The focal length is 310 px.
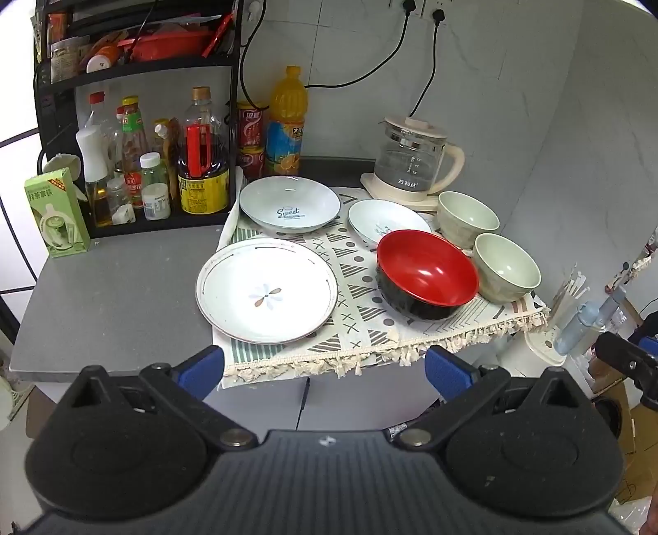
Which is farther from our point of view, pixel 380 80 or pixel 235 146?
pixel 380 80

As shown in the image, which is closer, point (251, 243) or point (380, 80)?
point (251, 243)

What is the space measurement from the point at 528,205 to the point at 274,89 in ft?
3.50

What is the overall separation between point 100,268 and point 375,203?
55.0 centimetres

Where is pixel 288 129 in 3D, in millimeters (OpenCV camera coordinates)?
(-76, -296, 572)

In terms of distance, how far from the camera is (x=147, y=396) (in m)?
0.08

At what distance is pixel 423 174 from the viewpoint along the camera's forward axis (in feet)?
2.05

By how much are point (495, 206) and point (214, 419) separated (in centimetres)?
126.7

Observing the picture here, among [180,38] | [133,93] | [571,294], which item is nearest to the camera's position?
[180,38]

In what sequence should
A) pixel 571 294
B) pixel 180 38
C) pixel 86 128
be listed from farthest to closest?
pixel 571 294 > pixel 86 128 > pixel 180 38

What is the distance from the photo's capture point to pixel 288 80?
52.0cm

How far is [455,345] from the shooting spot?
1.493 ft

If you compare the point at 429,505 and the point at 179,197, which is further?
the point at 179,197

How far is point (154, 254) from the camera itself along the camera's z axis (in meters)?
0.47

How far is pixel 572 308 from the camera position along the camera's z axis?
2.392ft

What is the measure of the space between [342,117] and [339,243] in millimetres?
347

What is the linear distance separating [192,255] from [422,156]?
0.49 m

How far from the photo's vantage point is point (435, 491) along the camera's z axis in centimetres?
4.2

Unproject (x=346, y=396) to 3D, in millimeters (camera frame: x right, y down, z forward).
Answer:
(41, 239, 567)

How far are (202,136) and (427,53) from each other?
0.58m

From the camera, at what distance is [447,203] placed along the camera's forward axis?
648 millimetres

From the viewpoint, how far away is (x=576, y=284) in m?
0.70

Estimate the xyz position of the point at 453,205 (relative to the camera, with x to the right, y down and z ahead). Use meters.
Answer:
(0.297, -0.161, 0.656)
